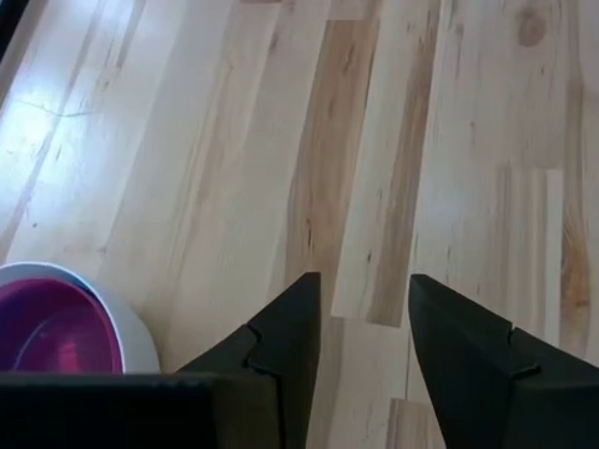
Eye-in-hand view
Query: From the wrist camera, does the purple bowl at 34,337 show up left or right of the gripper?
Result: left
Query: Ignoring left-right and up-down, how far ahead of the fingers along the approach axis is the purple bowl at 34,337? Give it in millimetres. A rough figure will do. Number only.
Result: 139
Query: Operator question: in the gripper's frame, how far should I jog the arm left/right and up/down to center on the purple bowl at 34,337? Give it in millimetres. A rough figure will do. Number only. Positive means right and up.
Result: (-216, -111)
